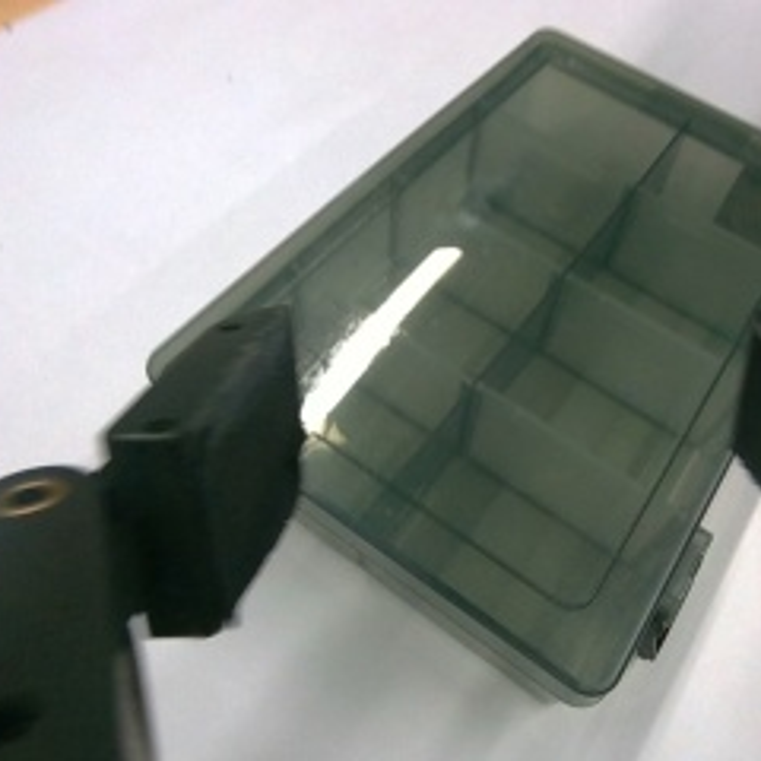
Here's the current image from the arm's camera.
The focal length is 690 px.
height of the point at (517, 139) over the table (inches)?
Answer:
approx. 1.4 inches
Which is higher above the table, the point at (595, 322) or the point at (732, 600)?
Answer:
the point at (595, 322)
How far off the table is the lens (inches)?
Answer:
approx. 7.6 inches
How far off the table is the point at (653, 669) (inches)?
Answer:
approx. 0.0 inches
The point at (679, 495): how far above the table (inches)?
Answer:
approx. 1.7 inches
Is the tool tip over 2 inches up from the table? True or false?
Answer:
true
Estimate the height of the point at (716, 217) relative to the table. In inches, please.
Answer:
approx. 1.5 inches
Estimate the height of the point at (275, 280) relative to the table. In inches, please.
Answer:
approx. 1.6 inches
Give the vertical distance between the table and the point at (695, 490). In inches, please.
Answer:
approx. 1.7 inches
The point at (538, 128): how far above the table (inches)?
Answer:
approx. 1.4 inches
